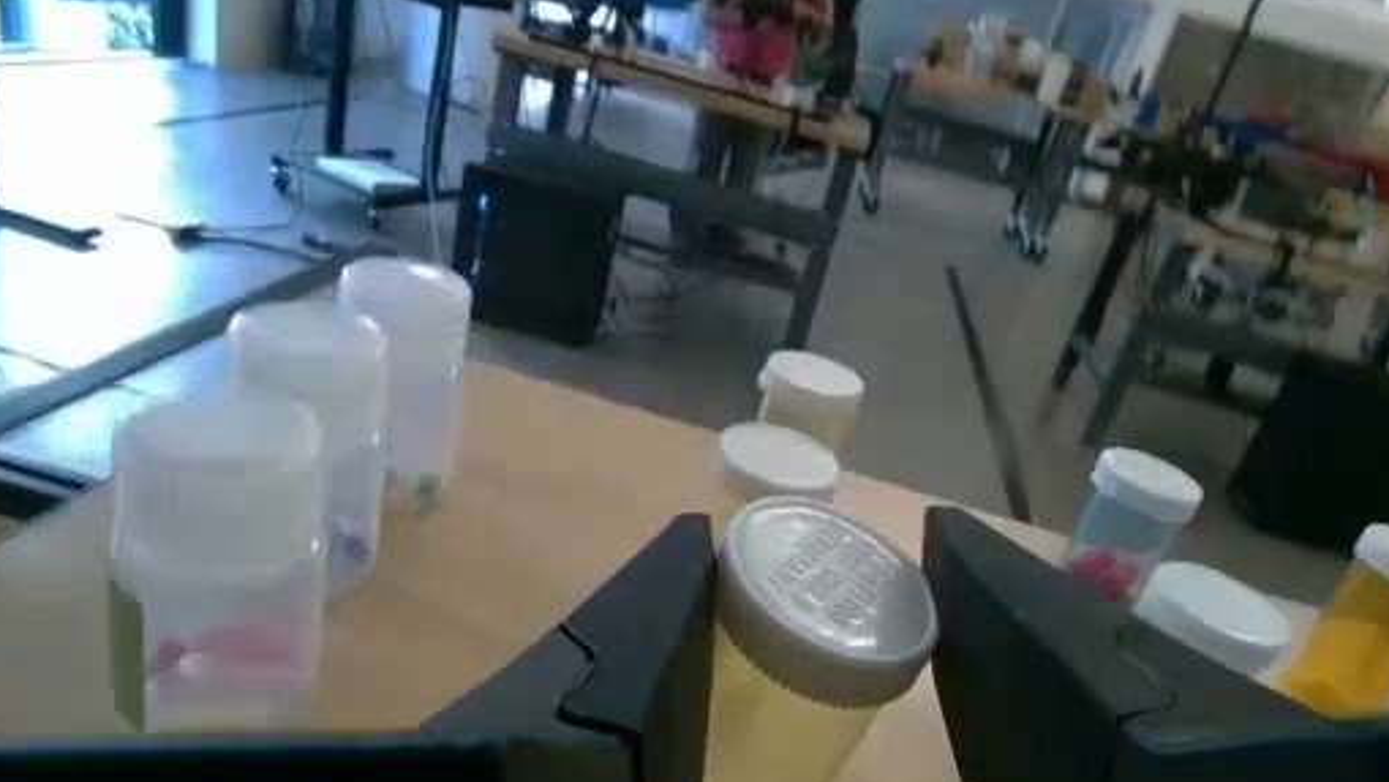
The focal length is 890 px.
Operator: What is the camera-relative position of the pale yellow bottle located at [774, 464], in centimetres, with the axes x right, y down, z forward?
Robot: (0.7, 1.4, 18.4)
